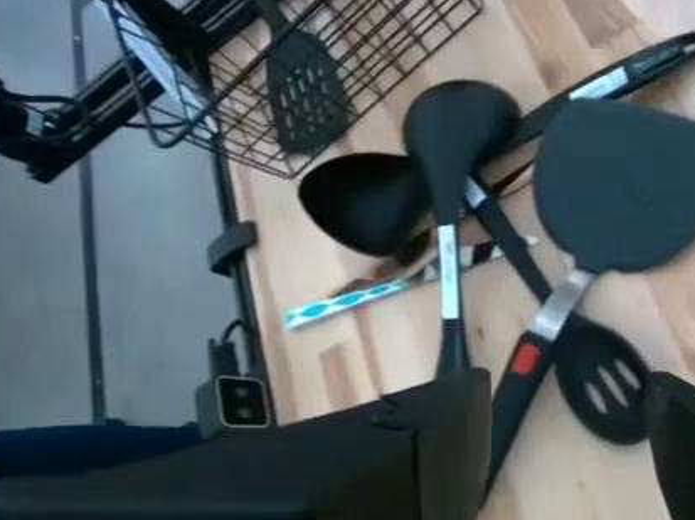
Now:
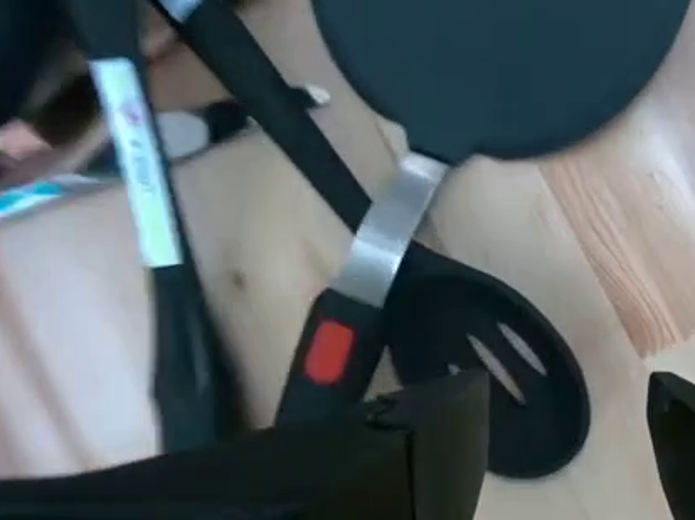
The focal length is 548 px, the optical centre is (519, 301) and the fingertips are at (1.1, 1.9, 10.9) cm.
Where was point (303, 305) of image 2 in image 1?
[512, 346]
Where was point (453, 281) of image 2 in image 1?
[592, 332]
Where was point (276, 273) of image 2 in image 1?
[499, 330]
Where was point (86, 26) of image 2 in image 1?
[439, 211]
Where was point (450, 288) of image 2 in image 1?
[590, 336]
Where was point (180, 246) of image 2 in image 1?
[458, 309]
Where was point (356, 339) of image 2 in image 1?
[539, 354]
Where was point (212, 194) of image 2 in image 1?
[473, 287]
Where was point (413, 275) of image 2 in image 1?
[571, 326]
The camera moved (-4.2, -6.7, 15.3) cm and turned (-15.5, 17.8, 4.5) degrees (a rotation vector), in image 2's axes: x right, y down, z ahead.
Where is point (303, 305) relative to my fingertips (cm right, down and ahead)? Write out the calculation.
Same point in image 1: (512, 346)
Lens distortion: small
With the camera's turn undone = (512, 346) rotated by (15.5, -17.8, -4.5) degrees = (331, 201)
Shift in y = 201 − 305 = -104 px
Pixels from centre = 201 − 301 = -100 px
Depth = (focal length × move down − pixels from centre × move ahead) / shift = (548 × (-6.7) − (-100) × 15.3) / (-104) = (-3671.6 − (-1530)) / (-104) = -2141.6 / (-104) = 20.6 cm
Right of the camera = (x − centre x) × depth / focal length = (303 − 519) × 20.6 / 548 = -8.1 cm
Down from the camera = (y − centre y) × depth / focal length = (305 − 301) × 20.6 / 548 = 0.2 cm
From the fingertips = (right, down, depth) − fingertips = (-8.1, 0.2, 20.6) − (1.1, 1.9, 10.9) = (-9.2, -1.7, 9.7) cm
If I closed now, would that point be between the fingertips? no
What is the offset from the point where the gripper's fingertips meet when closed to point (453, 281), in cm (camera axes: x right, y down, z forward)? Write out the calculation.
Same point in image 1: (592, 332)
Lens distortion: small
With the camera's turn undone = (592, 332) rotated by (15.5, -17.8, -4.5) degrees = (415, 181)
Shift in y = 181 − 281 = -100 px
Pixels from centre = 181 − 301 = -120 px
Depth = (focal length × move down − pixels from centre × move ahead) / shift = (548 × (-6.7) − (-120) × 15.3) / (-100) = (-3671.6 − (-1836)) / (-100) = -1835.6 / (-100) = 18.4 cm
Right of the camera = (x − centre x) × depth / focal length = (453 − 519) × 18.4 / 548 = -2.2 cm
Down from the camera = (y − centre y) × depth / focal length = (281 − 301) × 18.4 / 548 = -0.7 cm
From the fingertips = (right, down, depth) − fingertips = (-2.2, -0.7, 18.4) − (1.1, 1.9, 10.9) = (-3.3, -2.6, 7.5) cm
If I closed now, would that point be between the fingertips? no
